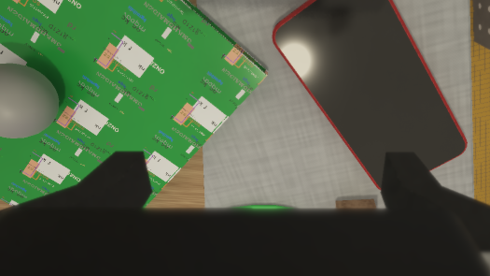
Query: How much further along its pointing direction must the tool tip go to reach the level of the book?
Options: 25 cm | 12 cm
Result: 12 cm
Query: Report fingertip-to-ball range.
Options: 35 cm | 77 cm | 7 cm | 16 cm
Result: 16 cm
Query: how much further forward from fingertips to the phone
Options: 12 cm | 49 cm | 99 cm | 24 cm
Result: 12 cm
Query: Please report the left/right offset of the book from the gripper.
Options: right 11 cm | left 11 cm
Result: left 11 cm
Query: Looking at the gripper, is the phone off to its left or its right?
Options: right | left
Result: right
Query: Am I, at my fingertips, closer than 52 cm to point column 35, row 192?
Options: Yes | No
Result: Yes
